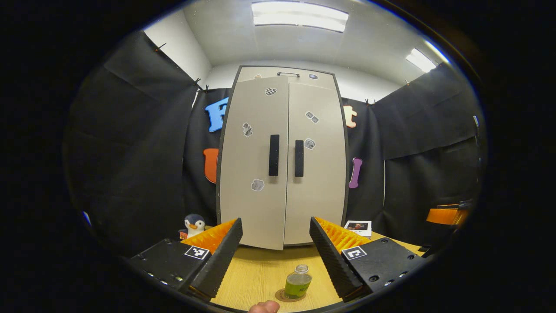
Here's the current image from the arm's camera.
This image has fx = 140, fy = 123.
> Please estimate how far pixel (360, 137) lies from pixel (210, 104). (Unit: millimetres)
811 millimetres
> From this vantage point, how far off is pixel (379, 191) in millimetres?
555 millimetres
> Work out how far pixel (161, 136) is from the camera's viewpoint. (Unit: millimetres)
435 millimetres
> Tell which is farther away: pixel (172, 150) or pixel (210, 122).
pixel (210, 122)
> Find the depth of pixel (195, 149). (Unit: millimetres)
608 millimetres
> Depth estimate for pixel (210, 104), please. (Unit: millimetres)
645 millimetres
